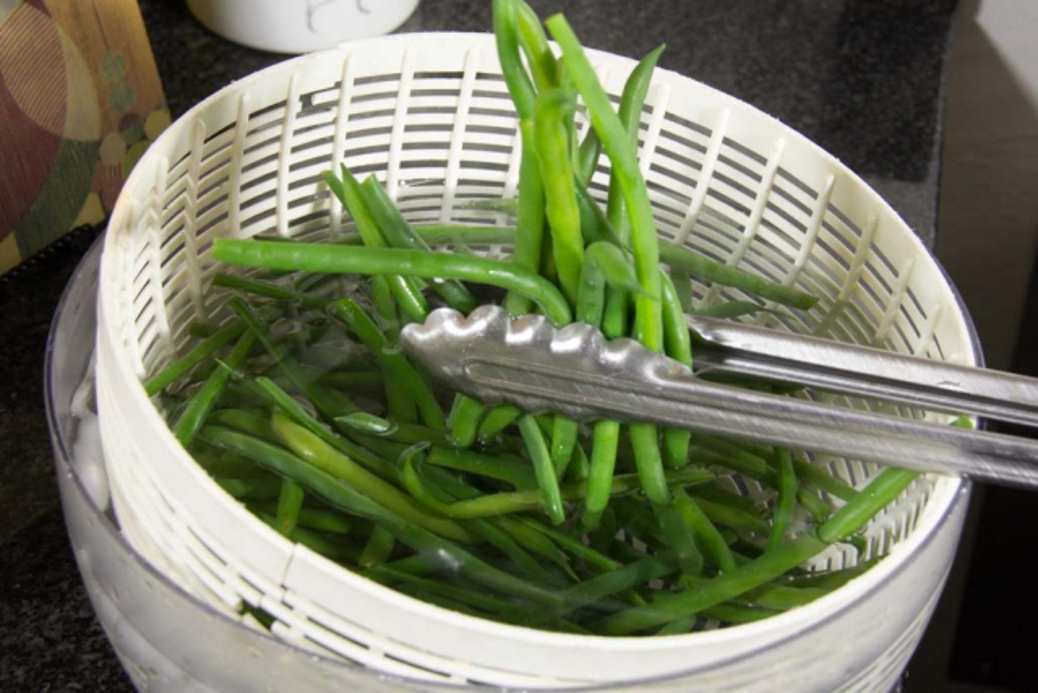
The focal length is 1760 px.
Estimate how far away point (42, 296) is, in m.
0.65
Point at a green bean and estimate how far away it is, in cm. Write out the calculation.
Position in the image: (378, 515)
Edges: (206, 427), (553, 606)
Size in the image = √((553 - 206)² + (606 - 427)²) = 390 px
True size ≈ 11.0 cm
Depth = focal length · true size / size in the image = 1760 · 11.0 / 390 = 49.6 cm
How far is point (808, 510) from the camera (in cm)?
53.1
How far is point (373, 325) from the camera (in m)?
0.53
